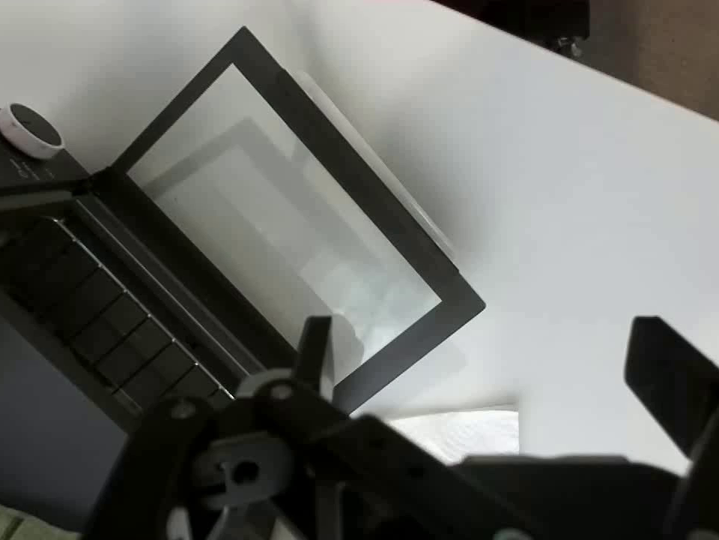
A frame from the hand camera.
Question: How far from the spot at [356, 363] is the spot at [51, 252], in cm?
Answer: It's about 25.7 centimetres.

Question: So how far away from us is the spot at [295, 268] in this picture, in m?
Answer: The camera is 0.483 metres from the spot at [295, 268].

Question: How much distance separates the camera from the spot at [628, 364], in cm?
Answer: The camera is 15.4 centimetres from the spot at [628, 364].

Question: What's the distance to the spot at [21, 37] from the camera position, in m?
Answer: I'd say 0.462 metres.

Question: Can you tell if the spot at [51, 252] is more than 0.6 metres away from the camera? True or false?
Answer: False.

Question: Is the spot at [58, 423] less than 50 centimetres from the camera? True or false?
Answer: True.

